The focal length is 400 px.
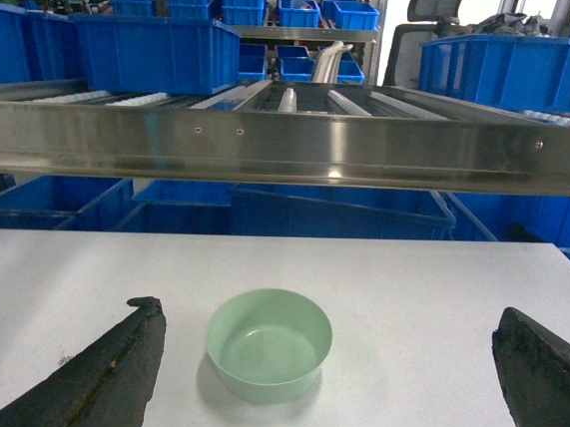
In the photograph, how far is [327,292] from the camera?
0.499m

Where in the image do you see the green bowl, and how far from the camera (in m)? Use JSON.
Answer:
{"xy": [269, 343], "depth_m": 0.418}

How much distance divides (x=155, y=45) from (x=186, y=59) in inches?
3.02

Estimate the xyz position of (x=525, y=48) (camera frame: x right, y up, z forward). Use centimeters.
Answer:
(58.5, 40.2, 96.4)

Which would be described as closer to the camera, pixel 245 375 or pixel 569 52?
pixel 245 375

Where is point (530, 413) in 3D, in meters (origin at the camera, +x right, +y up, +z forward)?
(0.054, -0.044, 0.084)

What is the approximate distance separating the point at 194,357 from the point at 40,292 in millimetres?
225

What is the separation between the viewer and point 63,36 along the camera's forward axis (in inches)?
40.40

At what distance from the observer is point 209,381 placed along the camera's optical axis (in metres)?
0.377

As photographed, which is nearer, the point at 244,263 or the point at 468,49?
the point at 244,263

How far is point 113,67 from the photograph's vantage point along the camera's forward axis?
0.993 metres

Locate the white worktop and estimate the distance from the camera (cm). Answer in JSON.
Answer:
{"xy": [427, 287], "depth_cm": 51.8}

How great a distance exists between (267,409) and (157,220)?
106.1 cm

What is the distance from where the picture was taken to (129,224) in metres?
1.192

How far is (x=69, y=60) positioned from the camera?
1053 millimetres

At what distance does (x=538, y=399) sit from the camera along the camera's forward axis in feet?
0.267

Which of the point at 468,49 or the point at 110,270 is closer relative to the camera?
the point at 110,270

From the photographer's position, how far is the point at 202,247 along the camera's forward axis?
57.6 cm

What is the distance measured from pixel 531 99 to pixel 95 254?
1.065m
